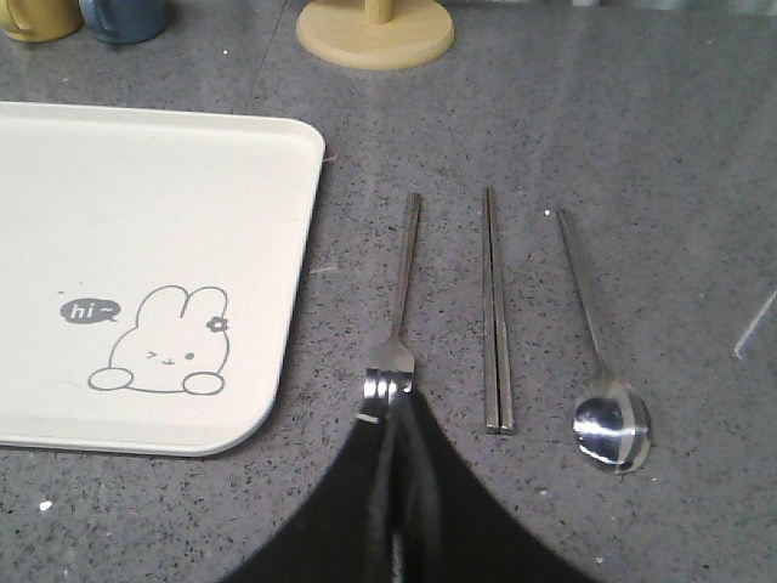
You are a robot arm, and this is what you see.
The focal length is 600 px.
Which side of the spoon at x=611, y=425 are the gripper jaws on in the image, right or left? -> left
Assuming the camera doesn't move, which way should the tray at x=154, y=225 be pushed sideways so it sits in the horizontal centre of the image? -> right
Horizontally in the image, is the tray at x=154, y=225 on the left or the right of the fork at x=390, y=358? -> left
